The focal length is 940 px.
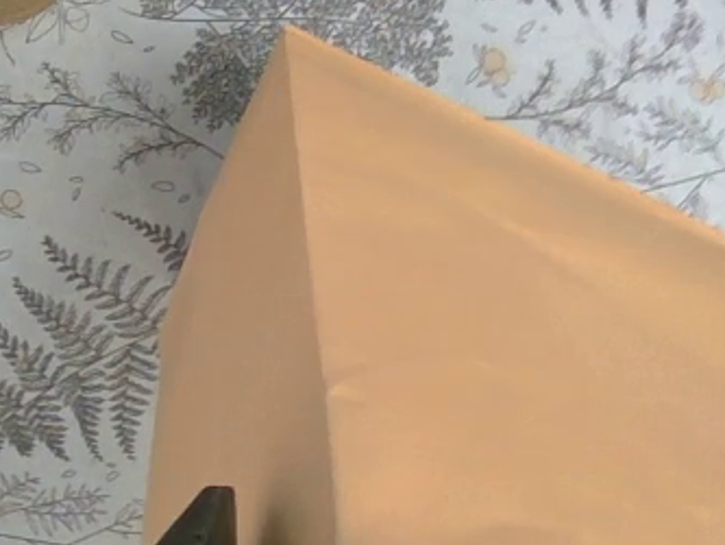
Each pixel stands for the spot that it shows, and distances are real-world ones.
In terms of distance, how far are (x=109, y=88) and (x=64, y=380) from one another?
11.5cm

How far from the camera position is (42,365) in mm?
354

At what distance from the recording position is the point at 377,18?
16.03 inches

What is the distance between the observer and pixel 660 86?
0.451m

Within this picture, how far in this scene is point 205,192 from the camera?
379mm

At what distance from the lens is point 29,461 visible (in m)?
0.350

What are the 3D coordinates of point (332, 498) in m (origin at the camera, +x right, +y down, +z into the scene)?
(-0.004, 0.032, 0.129)

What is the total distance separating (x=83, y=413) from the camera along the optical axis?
358 millimetres

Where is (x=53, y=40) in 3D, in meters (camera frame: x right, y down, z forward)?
(-0.120, -0.089, 0.363)

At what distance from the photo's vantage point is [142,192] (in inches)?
14.60

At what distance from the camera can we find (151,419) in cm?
36.6

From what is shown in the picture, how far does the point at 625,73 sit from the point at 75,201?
0.829 feet

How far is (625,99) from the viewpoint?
1.460 ft

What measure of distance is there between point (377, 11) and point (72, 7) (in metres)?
0.125

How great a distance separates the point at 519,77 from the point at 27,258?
0.736ft

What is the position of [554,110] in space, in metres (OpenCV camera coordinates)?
(0.084, -0.071, 0.433)
